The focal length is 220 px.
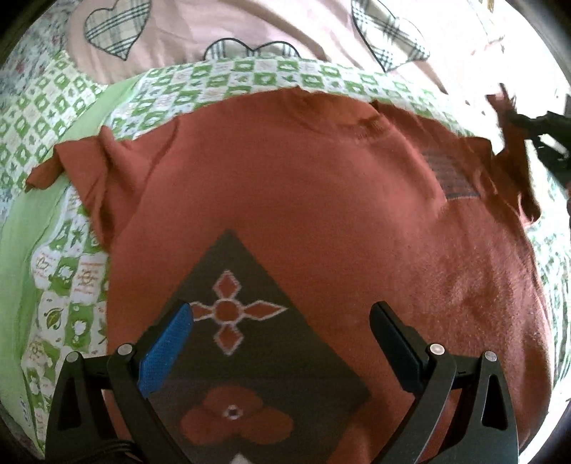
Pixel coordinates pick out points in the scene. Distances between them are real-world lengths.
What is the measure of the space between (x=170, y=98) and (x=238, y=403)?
1.335ft

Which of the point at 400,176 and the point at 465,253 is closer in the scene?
the point at 465,253

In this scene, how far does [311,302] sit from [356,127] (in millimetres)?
242

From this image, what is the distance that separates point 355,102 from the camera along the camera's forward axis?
0.270 m

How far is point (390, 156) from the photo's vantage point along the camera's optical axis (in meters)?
0.238

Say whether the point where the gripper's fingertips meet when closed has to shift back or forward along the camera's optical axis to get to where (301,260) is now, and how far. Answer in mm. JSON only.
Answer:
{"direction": "forward", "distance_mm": 34}

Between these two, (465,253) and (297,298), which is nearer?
(297,298)

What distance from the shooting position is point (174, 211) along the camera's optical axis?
0.576ft

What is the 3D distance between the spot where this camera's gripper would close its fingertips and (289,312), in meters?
0.020

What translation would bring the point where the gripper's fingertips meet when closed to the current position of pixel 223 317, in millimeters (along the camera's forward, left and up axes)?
(8, 38, -17)

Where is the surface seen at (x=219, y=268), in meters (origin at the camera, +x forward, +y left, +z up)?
(0.156, 0.044, -0.020)

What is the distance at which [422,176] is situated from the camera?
8.89 inches

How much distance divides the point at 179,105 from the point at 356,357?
1.246 feet

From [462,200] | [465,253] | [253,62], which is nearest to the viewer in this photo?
[465,253]

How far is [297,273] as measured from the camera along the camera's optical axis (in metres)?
0.160

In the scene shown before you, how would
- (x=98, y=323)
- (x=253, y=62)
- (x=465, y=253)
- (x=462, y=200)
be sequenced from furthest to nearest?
(x=253, y=62) > (x=462, y=200) > (x=465, y=253) > (x=98, y=323)

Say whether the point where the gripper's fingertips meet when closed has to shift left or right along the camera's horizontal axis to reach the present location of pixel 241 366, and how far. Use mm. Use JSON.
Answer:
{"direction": "left", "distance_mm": 25}

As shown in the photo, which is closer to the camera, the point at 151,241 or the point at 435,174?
the point at 151,241

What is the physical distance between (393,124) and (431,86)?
29.5 centimetres

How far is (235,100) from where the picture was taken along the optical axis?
258 millimetres

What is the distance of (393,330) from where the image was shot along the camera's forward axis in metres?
0.084

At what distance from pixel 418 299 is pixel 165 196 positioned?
241 millimetres

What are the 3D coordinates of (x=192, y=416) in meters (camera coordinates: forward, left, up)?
(0.100, 0.056, -0.113)

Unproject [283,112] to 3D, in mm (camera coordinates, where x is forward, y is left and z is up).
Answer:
(259, -3, 170)

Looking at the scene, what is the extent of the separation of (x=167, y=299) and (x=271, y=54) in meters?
0.468

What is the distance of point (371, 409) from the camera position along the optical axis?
0.110 metres

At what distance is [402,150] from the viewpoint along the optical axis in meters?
0.242
